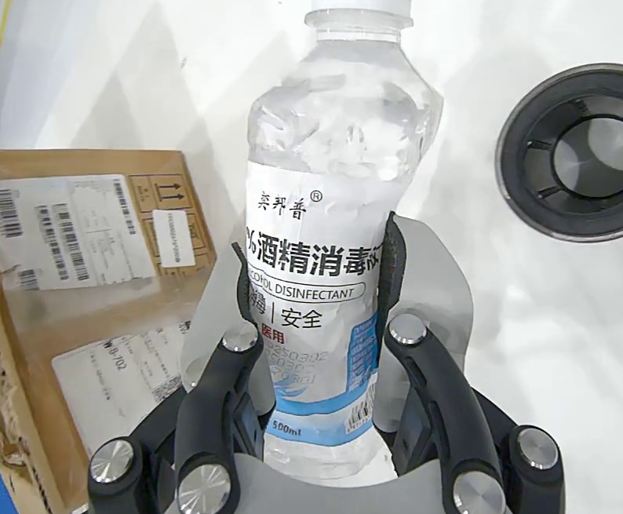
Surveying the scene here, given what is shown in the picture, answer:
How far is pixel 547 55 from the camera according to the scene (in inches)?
5.94

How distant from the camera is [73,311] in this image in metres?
0.286

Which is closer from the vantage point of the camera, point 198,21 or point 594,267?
point 594,267

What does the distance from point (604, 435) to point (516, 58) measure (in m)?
0.190

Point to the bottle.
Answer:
(333, 181)

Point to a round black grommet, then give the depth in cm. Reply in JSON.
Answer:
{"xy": [595, 150], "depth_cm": 14.6}

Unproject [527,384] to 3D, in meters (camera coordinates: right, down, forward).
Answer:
(0.113, 0.069, 0.189)

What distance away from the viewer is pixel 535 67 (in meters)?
0.156

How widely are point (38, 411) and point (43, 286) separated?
0.082 m

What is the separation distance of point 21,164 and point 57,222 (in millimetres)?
49

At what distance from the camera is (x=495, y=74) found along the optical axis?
16.8 cm

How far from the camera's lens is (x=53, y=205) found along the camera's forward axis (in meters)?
0.301

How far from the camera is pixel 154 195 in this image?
1.152 feet

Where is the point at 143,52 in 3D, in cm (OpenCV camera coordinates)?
(-16.7, -19.9, 37.3)

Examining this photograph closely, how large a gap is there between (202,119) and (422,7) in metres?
0.214

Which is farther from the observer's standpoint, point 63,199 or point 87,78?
point 87,78

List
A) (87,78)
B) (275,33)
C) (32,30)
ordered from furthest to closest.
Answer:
1. (32,30)
2. (87,78)
3. (275,33)

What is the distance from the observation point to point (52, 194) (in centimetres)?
30.2

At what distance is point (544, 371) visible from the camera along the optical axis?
0.597 ft
